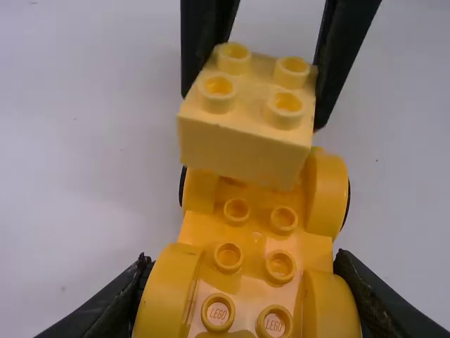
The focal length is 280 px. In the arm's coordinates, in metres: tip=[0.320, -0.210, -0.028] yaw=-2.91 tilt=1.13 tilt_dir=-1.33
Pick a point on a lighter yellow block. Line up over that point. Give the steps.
Lighter yellow block: pixel (246, 116)
Where the gripper would land: (232, 271)
Gap right in the picture ≈ 0.005 m
Gap up in the picture ≈ 0.020 m
Picture right, in the arm's axes = (cos(yaw), sin(yaw)) = (cos(-2.91), sin(-2.91)) = (-0.973, -0.230)
Picture up, in the arm's axes = (-sin(yaw), cos(yaw)) = (0.230, -0.973)
Move = gap right · picture right + gap up · picture up = 0.005 · (-0.973, -0.230) + 0.020 · (0.230, -0.973) = (0.000, -0.021) m
New position = tip + move = (0.320, -0.210) + (0.000, -0.021) = (0.320, -0.231) m
Distance to move = √(0.000² + (-0.021)²) = 0.021 m
Lined up to begin with (within 0.02 m)? 0.021 ≥ 0.02, so no
